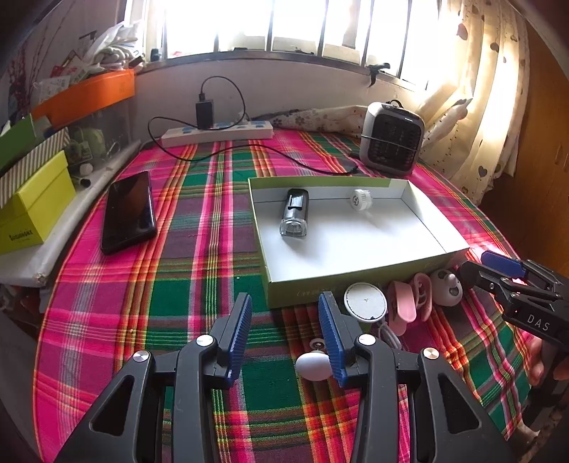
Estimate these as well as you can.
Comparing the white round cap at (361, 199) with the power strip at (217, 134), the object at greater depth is the power strip.
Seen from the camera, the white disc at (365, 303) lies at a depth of 14.2 cm.
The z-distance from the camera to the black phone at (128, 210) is 22.4 cm.
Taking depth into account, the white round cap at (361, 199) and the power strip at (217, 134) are 34.1 cm apart.
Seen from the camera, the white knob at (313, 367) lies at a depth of 11.8 cm.
